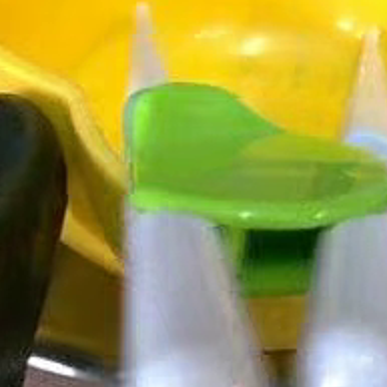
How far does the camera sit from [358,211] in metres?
0.080

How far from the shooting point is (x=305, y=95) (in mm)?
183

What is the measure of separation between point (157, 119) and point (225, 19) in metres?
0.098

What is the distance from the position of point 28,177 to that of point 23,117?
0.043ft

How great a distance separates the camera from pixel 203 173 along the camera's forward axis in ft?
0.287

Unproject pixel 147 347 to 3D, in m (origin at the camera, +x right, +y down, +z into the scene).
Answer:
(-0.004, 0.012, 0.064)

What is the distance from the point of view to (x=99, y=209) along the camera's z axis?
0.347 feet

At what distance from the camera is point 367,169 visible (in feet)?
0.282

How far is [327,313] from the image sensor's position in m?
0.071

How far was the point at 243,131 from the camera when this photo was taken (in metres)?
0.101

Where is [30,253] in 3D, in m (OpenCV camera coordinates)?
(-0.017, 0.006, 0.088)

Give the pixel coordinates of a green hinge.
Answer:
[253, 177]

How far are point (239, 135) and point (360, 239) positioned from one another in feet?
0.088

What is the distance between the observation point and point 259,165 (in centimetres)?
9.0

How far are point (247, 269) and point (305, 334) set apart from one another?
1.3 centimetres
